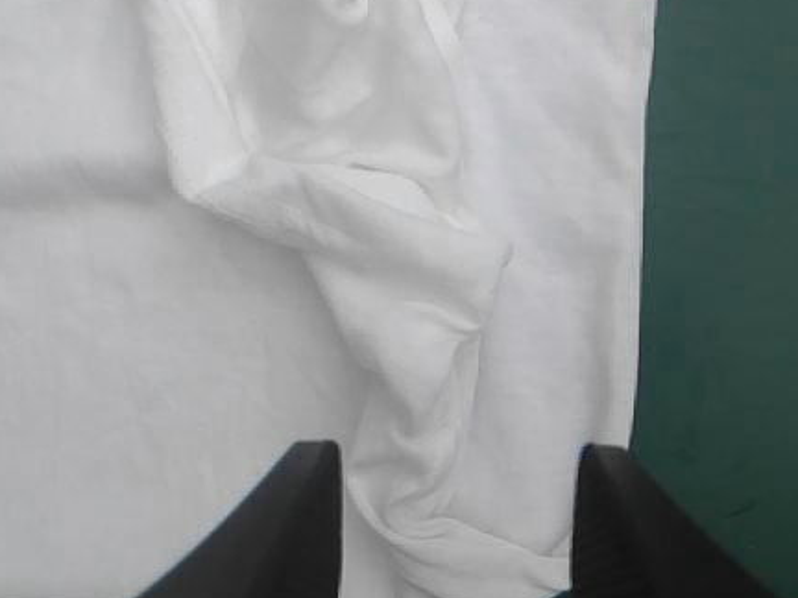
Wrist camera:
The lateral move that lines the hand up with the T-shirt at pixel <250, 163> is 0.055 m to the left.
Projected onto the approach axis, the distance from the fingertips to the T-shirt at pixel <250, 163> comes to 0.138 m.
